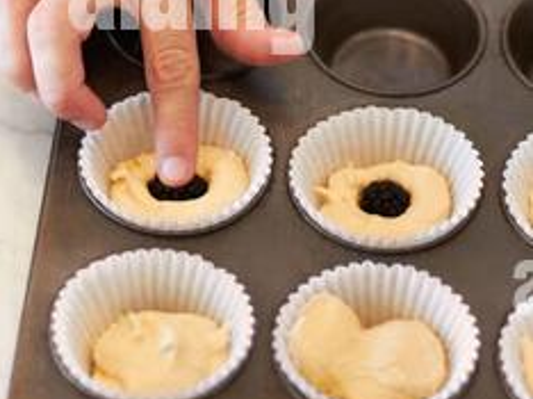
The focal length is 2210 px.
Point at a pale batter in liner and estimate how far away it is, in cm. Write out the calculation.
Pixel: (367, 356)
Edge pixels: (290, 334), (445, 381)
Size in the image = √((445 - 290)² + (381 - 334)²) = 162 px
True size ≈ 5.5 cm
Distance from the camera = focal length · true size / size in the image = 2210 · 5.5 / 162 = 75.0 cm
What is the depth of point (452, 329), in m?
0.753
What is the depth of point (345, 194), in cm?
80.2
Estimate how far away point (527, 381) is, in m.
0.737
